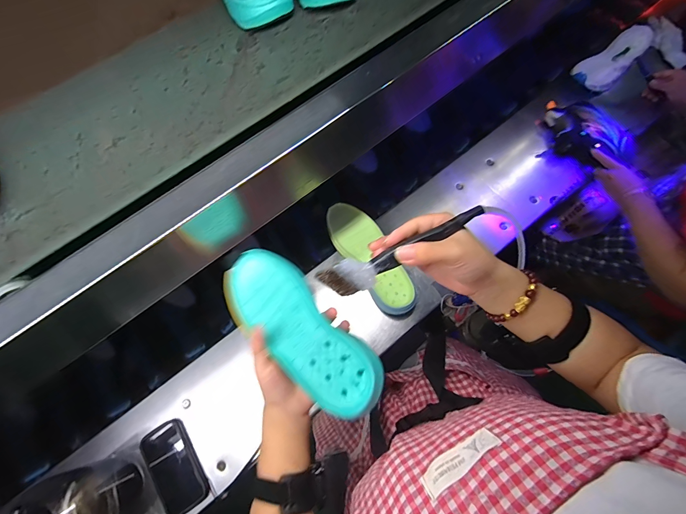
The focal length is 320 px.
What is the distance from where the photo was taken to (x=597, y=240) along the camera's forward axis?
2.670 ft

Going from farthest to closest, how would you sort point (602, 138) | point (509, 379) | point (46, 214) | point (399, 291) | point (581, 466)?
point (602, 138) → point (399, 291) → point (509, 379) → point (46, 214) → point (581, 466)

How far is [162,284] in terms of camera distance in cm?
71.2

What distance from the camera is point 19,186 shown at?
332 mm

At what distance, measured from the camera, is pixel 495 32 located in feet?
2.635

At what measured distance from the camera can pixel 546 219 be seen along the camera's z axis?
0.911 meters

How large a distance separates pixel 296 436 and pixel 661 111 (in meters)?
1.200

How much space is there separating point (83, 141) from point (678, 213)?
38.02 inches

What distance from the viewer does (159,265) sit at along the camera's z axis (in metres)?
0.705

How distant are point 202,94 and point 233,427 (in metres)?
0.608

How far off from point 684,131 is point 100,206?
1.326 meters

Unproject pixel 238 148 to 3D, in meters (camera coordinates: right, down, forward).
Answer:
(-0.109, -0.113, 0.334)

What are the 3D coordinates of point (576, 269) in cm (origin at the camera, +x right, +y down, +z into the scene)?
(63.9, 3.3, 87.4)

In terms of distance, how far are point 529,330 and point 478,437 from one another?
0.137m

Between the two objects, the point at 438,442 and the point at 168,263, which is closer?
the point at 438,442

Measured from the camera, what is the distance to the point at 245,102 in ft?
1.187

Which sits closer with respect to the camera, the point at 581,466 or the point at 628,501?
the point at 628,501

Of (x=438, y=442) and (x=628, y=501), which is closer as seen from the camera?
(x=628, y=501)

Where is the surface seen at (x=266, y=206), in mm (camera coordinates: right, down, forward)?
(-185, -124, 775)

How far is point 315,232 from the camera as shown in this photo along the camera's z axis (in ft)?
2.824

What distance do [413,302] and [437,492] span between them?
17.73 inches

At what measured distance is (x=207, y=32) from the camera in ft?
1.305

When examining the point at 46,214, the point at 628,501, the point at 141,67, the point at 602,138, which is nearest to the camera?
the point at 628,501
